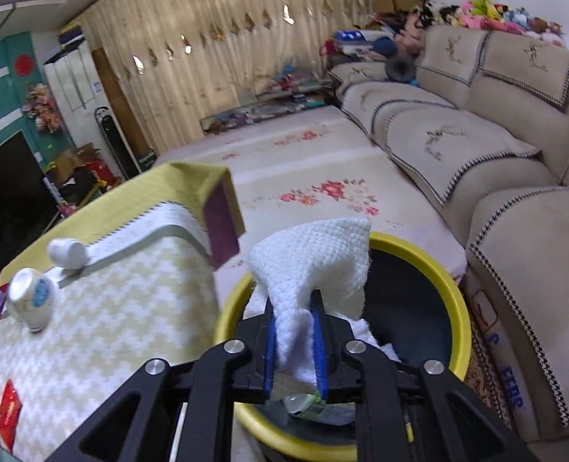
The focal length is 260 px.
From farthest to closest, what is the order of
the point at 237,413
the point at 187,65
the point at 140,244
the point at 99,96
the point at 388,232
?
the point at 187,65
the point at 99,96
the point at 388,232
the point at 140,244
the point at 237,413

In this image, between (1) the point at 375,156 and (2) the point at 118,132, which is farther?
(2) the point at 118,132

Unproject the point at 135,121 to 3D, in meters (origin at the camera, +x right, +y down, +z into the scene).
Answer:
(-1.684, -1.234, 2.316)

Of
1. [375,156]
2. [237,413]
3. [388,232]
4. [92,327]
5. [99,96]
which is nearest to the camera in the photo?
[237,413]

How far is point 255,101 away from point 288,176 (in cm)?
148.9

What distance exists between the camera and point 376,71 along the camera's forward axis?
155.2 centimetres

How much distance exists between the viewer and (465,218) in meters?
0.671

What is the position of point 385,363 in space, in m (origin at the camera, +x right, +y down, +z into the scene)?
(0.030, 0.039, 0.064)

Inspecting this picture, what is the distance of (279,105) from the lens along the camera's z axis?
2224mm

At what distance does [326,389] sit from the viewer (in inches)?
2.37

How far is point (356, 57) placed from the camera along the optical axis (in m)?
1.652

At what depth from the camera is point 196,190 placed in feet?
1.446

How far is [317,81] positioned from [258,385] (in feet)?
8.731

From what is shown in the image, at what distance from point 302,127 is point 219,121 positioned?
3.230 ft

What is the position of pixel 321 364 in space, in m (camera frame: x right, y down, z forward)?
(0.011, 0.041, 0.070)

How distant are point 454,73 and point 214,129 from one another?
2149 mm

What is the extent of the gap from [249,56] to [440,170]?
2.350m

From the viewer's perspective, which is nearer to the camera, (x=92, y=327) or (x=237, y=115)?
(x=92, y=327)

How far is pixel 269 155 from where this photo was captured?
1.611m

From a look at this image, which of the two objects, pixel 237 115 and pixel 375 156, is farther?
pixel 237 115

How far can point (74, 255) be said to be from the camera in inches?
10.46

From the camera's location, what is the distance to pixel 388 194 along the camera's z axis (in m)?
1.048

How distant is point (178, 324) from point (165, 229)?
134 millimetres
